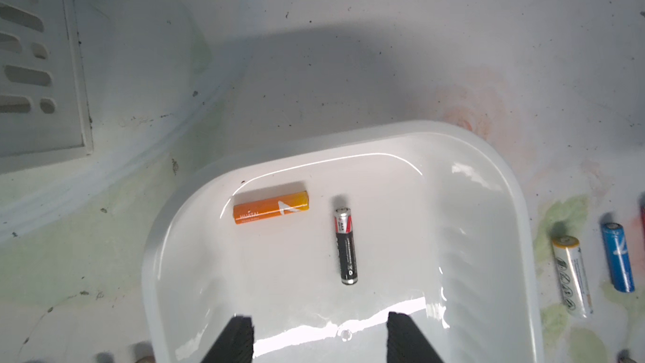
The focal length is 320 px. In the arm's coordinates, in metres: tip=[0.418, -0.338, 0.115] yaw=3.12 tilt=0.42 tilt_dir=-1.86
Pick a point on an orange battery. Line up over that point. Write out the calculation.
Orange battery: at (293, 203)
Going straight down, the gripper lands at: (302, 215)
Gap right in the image ≈ -0.005 m
Gap up in the image ≈ 0.009 m
Image right, in the arm's axes = (cos(yaw), sin(yaw)) = (cos(3.12), sin(3.12)) = (-1.000, 0.022)
Image up, in the arm's axes = (-sin(yaw), cos(yaw)) = (-0.022, -1.000)
Move = gap right × image right + gap up × image up = -0.005 × (-1.000, 0.022) + 0.009 × (-0.022, -1.000) = (0.005, -0.009) m
Target = tip + move = (0.418, -0.338) + (0.005, -0.009) = (0.423, -0.347) m
Length of the move = √(0.005² + (-0.009)²) = 0.010 m
Already lined up (within 0.02 m)? 0.010 < 0.02, so yes
